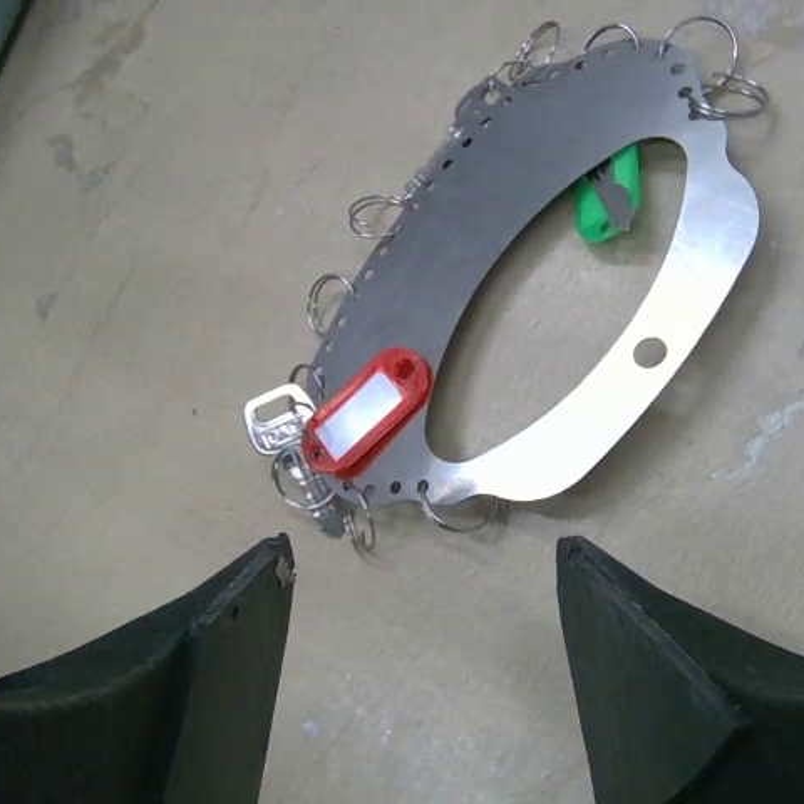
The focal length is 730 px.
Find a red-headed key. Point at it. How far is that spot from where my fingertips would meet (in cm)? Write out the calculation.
Where the fingertips would meet: at (424, 541), depth ≈ 14.8 cm
Red-headed key: at (377, 401), depth ≈ 22.9 cm
Forward = object depth − fingertip depth = 22.9 − 14.8 = 8.1 cm
Right of the fingertips ≈ -1.6 cm
Down from the fingertips ≈ -3.0 cm
Total distance = √(forward² + right² + down²) = √(8.1² + (-1.6)² + (-3.0)²) = 8.8 cm
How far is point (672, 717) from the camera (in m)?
0.077
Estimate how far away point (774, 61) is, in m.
0.215
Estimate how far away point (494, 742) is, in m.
0.200
